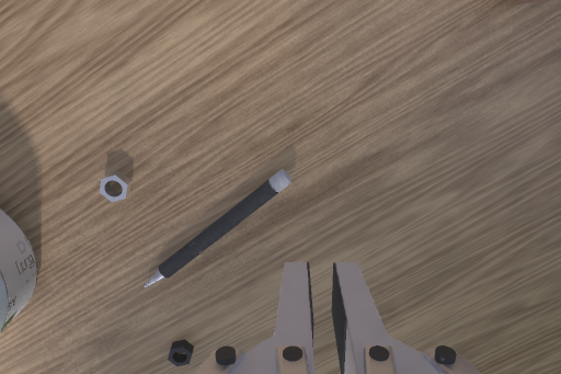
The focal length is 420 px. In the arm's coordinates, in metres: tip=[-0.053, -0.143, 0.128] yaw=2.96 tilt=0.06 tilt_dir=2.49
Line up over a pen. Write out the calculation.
Pen: at (221, 226)
Where the gripper would land: (302, 200)
Offset right in the picture ≈ -0.042 m
Offset up in the picture ≈ -0.011 m
Picture right, in the arm's axes = (cos(yaw), sin(yaw)) = (cos(2.96), sin(2.96)) = (-0.984, 0.181)
Picture up, in the arm's axes = (-sin(yaw), cos(yaw)) = (-0.181, -0.984)
Move = offset right × picture right + offset up × picture up = -0.042 × (-0.984, 0.181) + (-0.011) × (-0.181, -0.984) = (0.043, 0.003) m
Goal = tip + move = (-0.053, -0.143) + (0.043, 0.003) = (-0.010, -0.140) m
Length of the move = √(0.043² + 0.003²) = 0.043 m
Already lined up (within 0.02 m)? 0.043 ≥ 0.02, so no
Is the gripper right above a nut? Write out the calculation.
Nut: at (110, 192)
Where the gripper would land: (302, 200)
Offset right in the picture ≈ -0.098 m
Offset up in the picture ≈ 0.007 m
Picture right, in the arm's axes = (cos(yaw), sin(yaw)) = (cos(2.96), sin(2.96)) = (-0.984, 0.181)
Picture up, in the arm's axes = (-sin(yaw), cos(yaw)) = (-0.181, -0.984)
Move = offset right × picture right + offset up × picture up = -0.098 × (-0.984, 0.181) + 0.007 × (-0.181, -0.984) = (0.095, -0.025) m
Goal = tip + move = (-0.053, -0.143) + (0.095, -0.025) = (0.042, -0.168) m
Length of the move = √(0.095² + (-0.025)²) = 0.098 m
Lined up (within 0.02 m)? 0.098 ≥ 0.02, so no
